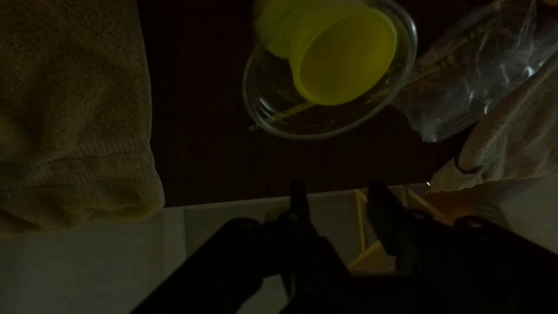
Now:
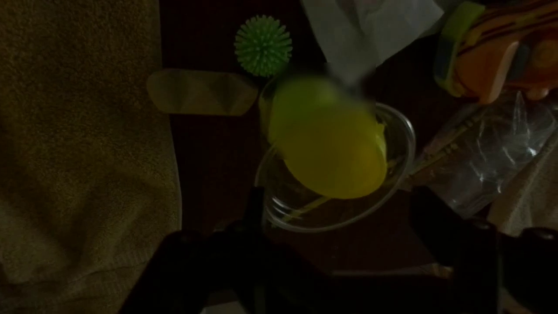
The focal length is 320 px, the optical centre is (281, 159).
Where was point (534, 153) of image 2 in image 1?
[531, 73]
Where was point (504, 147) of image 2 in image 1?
[502, 64]
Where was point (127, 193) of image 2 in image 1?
[87, 71]
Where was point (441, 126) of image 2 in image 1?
[441, 34]
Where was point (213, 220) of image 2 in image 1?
[187, 115]
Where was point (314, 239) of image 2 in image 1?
[291, 148]
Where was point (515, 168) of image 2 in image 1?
[507, 88]
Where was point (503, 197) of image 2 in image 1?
[487, 119]
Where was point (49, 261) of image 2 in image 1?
[5, 141]
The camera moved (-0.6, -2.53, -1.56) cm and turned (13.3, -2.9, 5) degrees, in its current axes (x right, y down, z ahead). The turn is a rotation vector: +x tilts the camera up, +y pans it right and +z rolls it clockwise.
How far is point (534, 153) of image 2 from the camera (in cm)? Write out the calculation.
Match in image 1: (531, 73)
Lens distortion: small
With the camera's turn undone = (531, 73) rotated by (-13.3, 2.9, -5) degrees = (541, 125)
Disparity in y = 125 - 153 = -28 px
Pixels from centre = 125 - 159 = -34 px
Depth = (focal length * move down - pixels from centre * move ahead) / disparity = (320 * (-2.53) - (-34) * (-1.56)) / (-28) = (-809.6 - 53.04) / (-28) = -862.64 / (-28) = 30.8 cm
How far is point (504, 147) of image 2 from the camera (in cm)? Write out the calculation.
Match in image 1: (502, 64)
Lens distortion: small
With the camera's turn undone = (502, 64) rotated by (-13.3, 2.9, -5) degrees = (509, 120)
Disparity in y = 120 - 147 = -27 px
Pixels from centre = 120 - 159 = -39 px
Depth = (focal length * move down - pixels from centre * move ahead) / disparity = (320 * (-2.53) - (-39) * (-1.56)) / (-27) = (-809.6 - 60.84) / (-27) = -870.44 / (-27) = 32.2 cm
